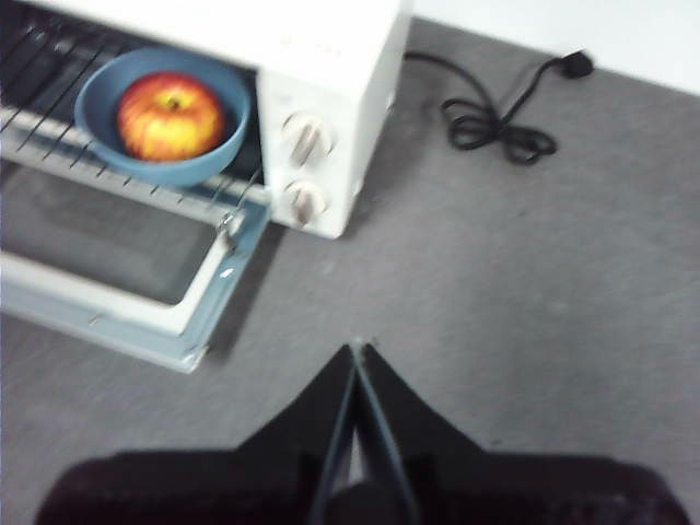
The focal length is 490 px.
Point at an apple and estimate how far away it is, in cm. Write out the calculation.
Position in the image: (170, 115)
Edge pixels: (117, 119), (223, 113)
Apparent size = sqrt((223 - 117)^2 + (119 - 113)^2) = 106 px
True size: about 7.7 cm
Distance from the camera = focal length * true size / apparent size = 490 * 7.7 / 106 = 35.6 cm
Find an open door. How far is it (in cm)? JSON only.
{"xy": [132, 307], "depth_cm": 39.5}
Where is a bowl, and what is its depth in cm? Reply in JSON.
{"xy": [213, 148], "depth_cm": 37.7}
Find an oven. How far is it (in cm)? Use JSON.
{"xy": [329, 56], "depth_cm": 31.4}
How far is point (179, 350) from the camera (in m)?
0.382
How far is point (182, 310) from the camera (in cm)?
39.8
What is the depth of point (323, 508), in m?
0.080
